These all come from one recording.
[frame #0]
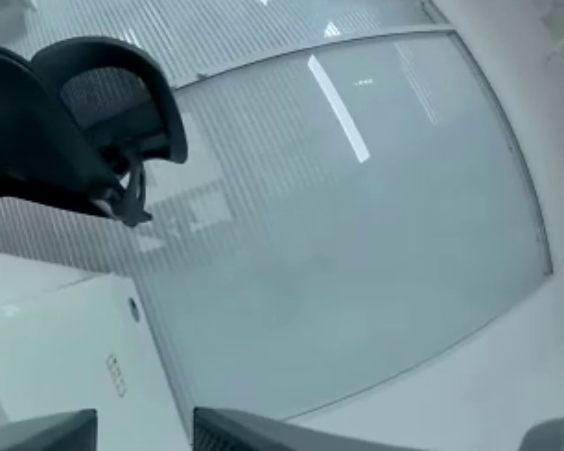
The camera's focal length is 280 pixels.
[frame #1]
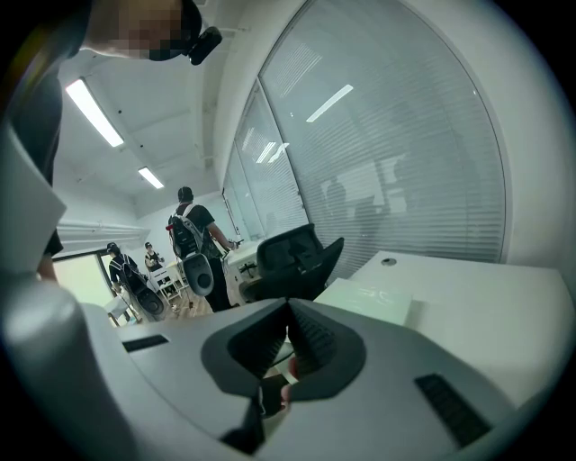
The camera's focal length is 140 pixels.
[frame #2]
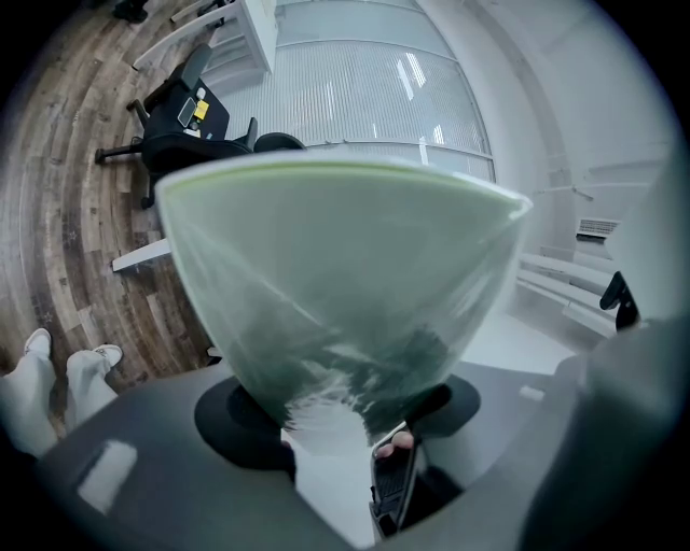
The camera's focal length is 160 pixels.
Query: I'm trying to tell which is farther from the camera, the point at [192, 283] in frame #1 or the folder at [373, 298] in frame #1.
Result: point at [192, 283] in frame #1
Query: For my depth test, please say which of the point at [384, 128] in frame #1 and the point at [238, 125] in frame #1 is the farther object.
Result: point at [238, 125] in frame #1
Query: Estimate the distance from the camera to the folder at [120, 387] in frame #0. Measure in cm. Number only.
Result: 24.8
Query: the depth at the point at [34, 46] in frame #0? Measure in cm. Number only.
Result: 72.3
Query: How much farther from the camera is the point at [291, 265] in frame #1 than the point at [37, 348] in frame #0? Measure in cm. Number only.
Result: 40.2
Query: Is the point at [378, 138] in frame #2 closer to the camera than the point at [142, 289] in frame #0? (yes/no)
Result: No.
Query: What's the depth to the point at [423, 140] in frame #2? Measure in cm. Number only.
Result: 82.8
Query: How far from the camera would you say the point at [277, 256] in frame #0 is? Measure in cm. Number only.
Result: 81.1
